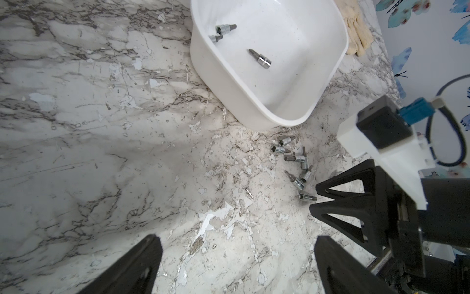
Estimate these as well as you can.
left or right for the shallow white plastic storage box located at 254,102 Right
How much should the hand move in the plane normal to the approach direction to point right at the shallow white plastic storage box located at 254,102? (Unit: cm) Right by 1.7 centimetres and up by 5.6 centimetres
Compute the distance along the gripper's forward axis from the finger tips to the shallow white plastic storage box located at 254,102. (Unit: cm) 9.4 centimetres
